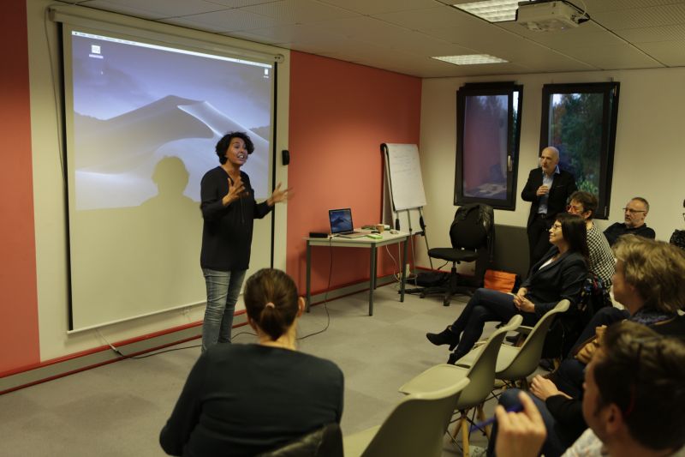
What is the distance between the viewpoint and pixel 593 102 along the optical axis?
6133 millimetres

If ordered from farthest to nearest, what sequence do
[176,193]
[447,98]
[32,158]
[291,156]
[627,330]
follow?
[447,98] > [291,156] > [176,193] > [32,158] > [627,330]

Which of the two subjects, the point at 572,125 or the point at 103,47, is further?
the point at 572,125

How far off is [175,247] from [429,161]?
394 centimetres

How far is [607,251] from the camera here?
402 cm

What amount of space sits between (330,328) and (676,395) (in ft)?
13.6

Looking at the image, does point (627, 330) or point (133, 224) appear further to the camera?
point (133, 224)

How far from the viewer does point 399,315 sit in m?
5.62

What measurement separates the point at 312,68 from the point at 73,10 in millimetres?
2433

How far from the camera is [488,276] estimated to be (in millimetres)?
6676

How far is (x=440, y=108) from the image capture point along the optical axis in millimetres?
7238

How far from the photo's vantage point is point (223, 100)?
4.75 m

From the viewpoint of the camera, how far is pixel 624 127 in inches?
236

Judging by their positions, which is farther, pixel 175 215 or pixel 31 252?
pixel 175 215

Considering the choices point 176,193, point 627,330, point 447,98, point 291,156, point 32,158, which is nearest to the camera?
point 627,330

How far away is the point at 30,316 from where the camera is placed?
368cm

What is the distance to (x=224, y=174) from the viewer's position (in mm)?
3867

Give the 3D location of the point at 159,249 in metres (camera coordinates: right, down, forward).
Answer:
(-1.40, 0.16, 4.38)

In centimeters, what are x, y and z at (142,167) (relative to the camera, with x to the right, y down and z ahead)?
(-147, -45, 420)

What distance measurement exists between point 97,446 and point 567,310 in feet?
8.80

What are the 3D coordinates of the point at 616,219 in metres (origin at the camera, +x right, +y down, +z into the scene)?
(2.92, -0.10, 6.09)

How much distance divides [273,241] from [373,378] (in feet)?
6.11

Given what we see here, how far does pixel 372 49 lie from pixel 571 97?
252 centimetres
